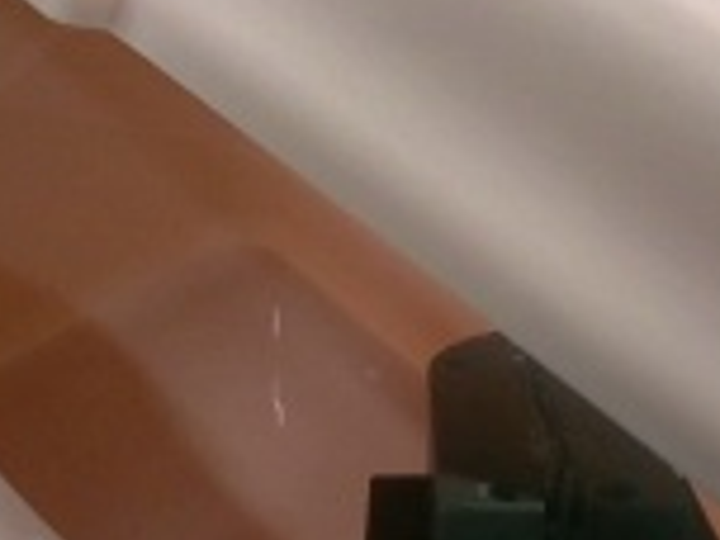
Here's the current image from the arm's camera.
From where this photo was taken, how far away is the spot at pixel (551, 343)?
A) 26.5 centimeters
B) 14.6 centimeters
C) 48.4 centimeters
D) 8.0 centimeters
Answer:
D) 8.0 centimeters
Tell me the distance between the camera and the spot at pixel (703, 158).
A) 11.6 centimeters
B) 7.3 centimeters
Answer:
B) 7.3 centimeters
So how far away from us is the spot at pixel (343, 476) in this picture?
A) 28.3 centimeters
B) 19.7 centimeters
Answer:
A) 28.3 centimeters
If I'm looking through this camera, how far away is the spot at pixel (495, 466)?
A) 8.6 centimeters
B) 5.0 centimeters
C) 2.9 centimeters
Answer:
A) 8.6 centimeters
